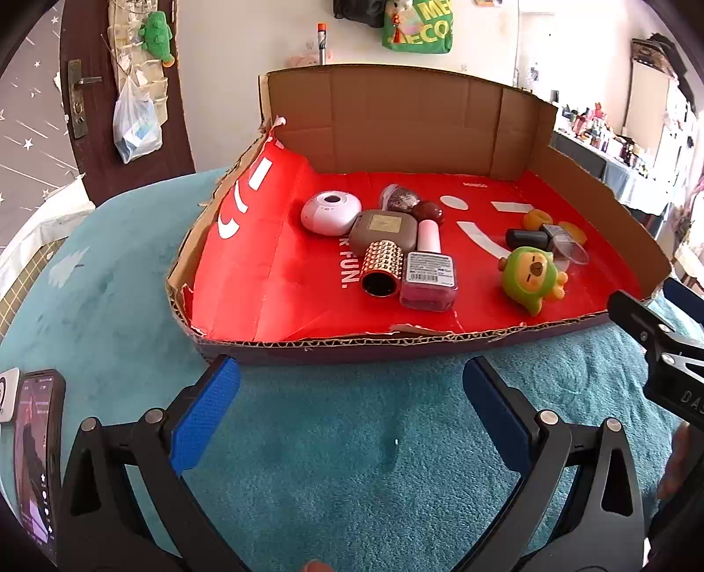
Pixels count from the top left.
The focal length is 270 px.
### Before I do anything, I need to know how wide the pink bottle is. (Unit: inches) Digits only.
1.3

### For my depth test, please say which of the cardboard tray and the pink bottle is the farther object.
cardboard tray

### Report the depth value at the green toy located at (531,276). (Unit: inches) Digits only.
5.8

